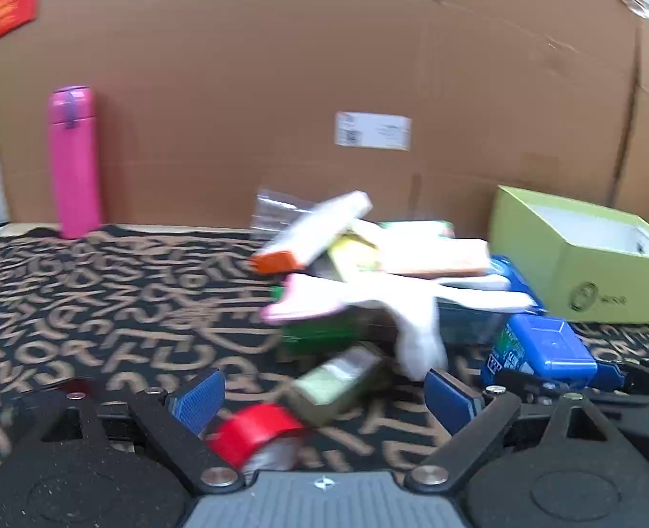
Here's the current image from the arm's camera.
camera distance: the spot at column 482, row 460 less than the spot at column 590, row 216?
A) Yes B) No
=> A
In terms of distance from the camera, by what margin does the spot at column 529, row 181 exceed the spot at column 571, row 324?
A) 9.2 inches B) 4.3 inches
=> B
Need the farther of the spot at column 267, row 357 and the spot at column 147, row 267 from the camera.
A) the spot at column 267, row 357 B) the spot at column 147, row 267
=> B
